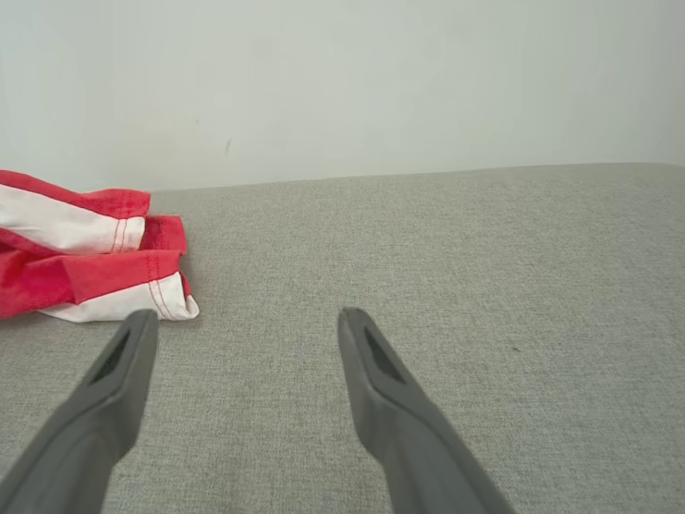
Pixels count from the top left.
Prompt: What is the Euclidean distance between the point at [247, 261] and the point at [228, 303], in cm?
Response: Around 4.5 cm, point to point.

Prompt: Which object lies further away from the lens, the point at [605, 144] or the point at [435, 219]?
Response: The point at [605, 144] is the farther one.

Prompt: How far does the point at [217, 218] lie from the point of view of this shot, in cm?
Response: I'd say 35.4 cm.

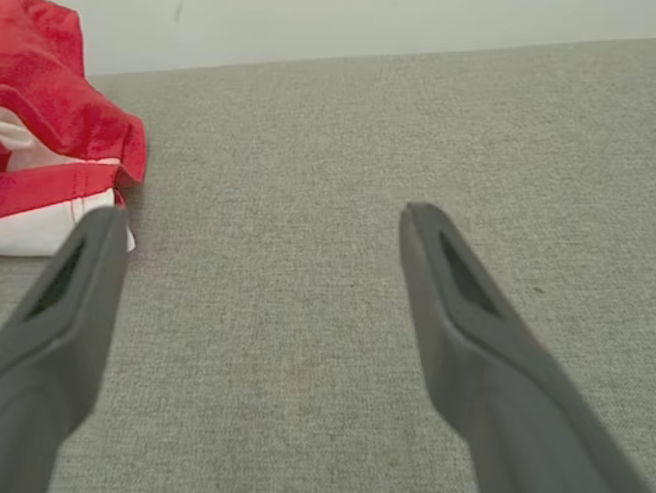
Prompt: What is the Euclidean distance between the point at [411, 139] and the point at [460, 289], in cm?
Response: Around 26.0 cm, point to point.

Prompt: Which object lies further away from the lens, the point at [460, 289] or the point at [314, 441]?
Response: The point at [314, 441] is the farther one.

Prompt: How far does the point at [59, 374] lie from the point of view of this shot, in cm?
Response: I'd say 8.2 cm.

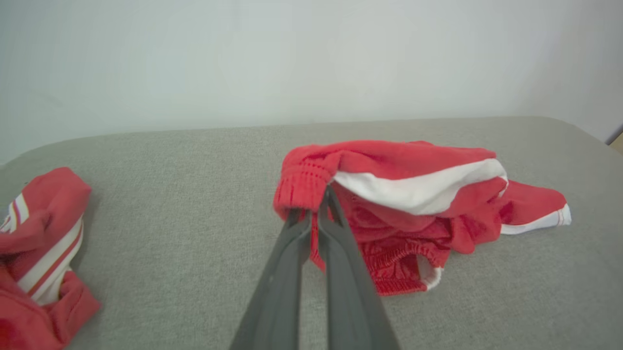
Prompt: What is the Euclidean distance between the point at [544, 180] and the point at [313, 20], in cm?
Response: Around 40.1 cm, point to point.

Prompt: Which object lies further away from the lens, the point at [313, 20] or the point at [245, 188]?
Response: The point at [313, 20] is the farther one.

Prompt: How far does the point at [544, 180] lie from the point of view of this shot, in cm?
Response: I'd say 30.1 cm.

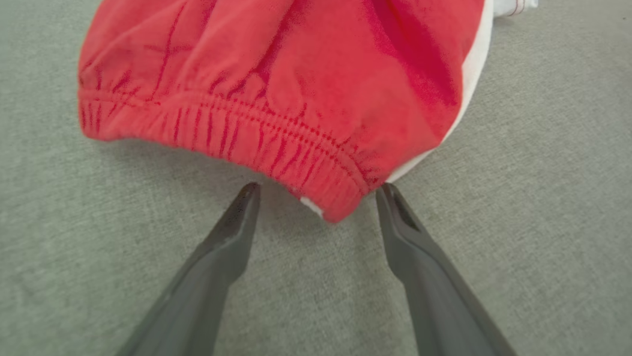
Prompt: What is the Euclidean distance between the point at [479, 217] and the point at [47, 173], in cm?
Response: Around 16.8 cm, point to point.

Prompt: Which object lies further away from the lens, the point at [193, 293] or the point at [297, 26]?
Response: The point at [297, 26] is the farther one.

Prompt: How far does the point at [479, 217] lie from the point of view of this shot, in cm?
Response: I'd say 12.0 cm.

